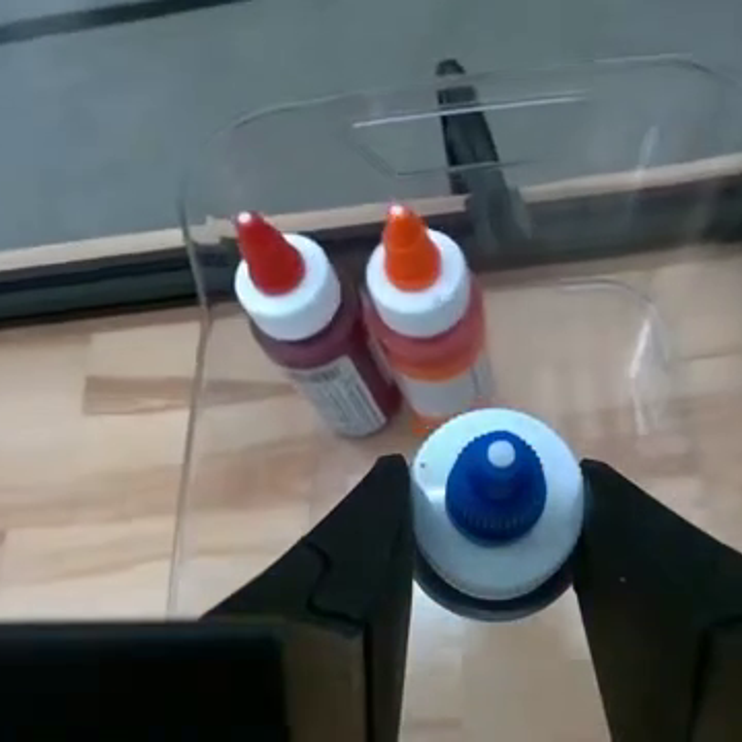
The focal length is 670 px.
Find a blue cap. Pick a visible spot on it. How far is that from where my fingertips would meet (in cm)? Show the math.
Where the fingertips would meet: at (496, 488), depth ≈ 10.9 cm
Blue cap: at (487, 508), depth ≈ 8.8 cm
Ahead = object depth - fingertip depth = 8.8 - 10.9 = -2.1 cm
Right of the fingertips ≈ -0.3 cm
Down from the fingertips ≈ -0.1 cm
Distance = sqrt(ahead^2 + right^2 + down^2) = sqrt((-2.1)^2 + (-0.3)^2 + (-0.1)^2) = 2.1 cm
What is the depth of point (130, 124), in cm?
154.3
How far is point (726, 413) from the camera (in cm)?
25.8
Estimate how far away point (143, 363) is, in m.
0.300
